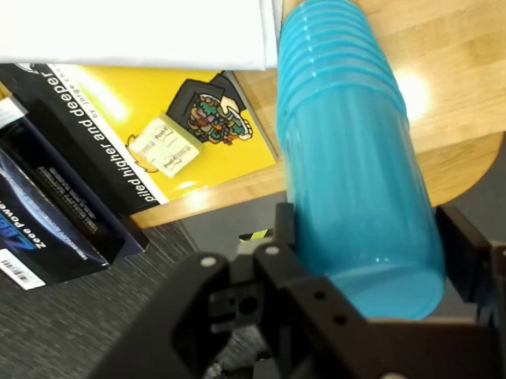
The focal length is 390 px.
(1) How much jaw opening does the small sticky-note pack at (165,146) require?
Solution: The estimated width of the small sticky-note pack at (165,146) is 5.1 cm.
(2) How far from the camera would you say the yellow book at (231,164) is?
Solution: The distance from the camera to the yellow book at (231,164) is 40.2 cm.
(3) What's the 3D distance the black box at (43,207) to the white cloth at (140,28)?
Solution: The actual distance between the black box at (43,207) and the white cloth at (140,28) is close to 21.0 cm.
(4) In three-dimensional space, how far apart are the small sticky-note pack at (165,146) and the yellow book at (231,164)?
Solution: The yellow book at (231,164) lies at a distance from the small sticky-note pack at (165,146) of about 6.6 cm.
